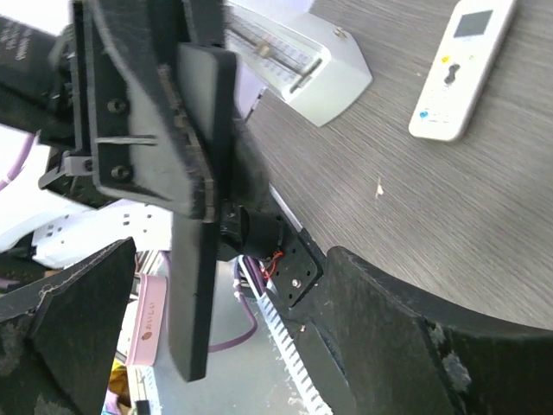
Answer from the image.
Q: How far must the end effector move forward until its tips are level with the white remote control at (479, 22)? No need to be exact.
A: 25 centimeters
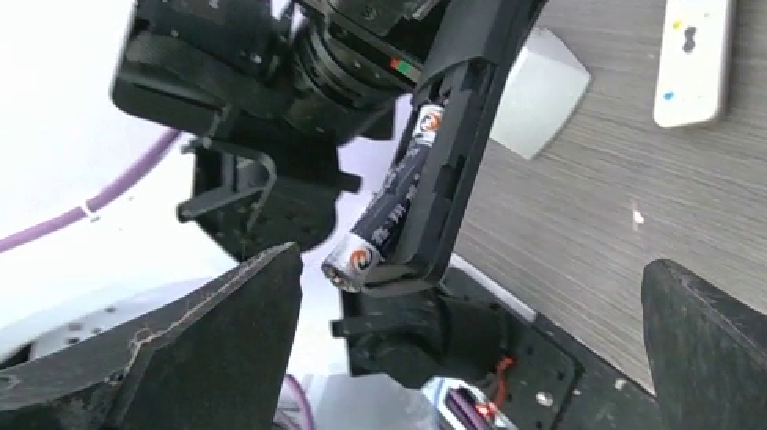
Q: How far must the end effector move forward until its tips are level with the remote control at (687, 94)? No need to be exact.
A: 25 centimeters
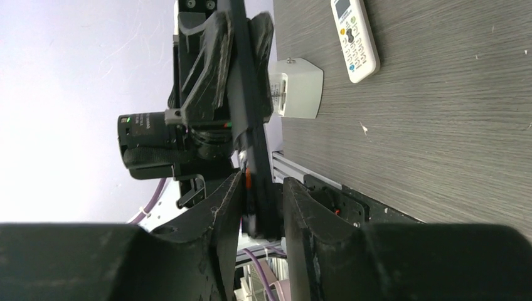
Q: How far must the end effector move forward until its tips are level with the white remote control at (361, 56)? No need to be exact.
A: 23 centimeters
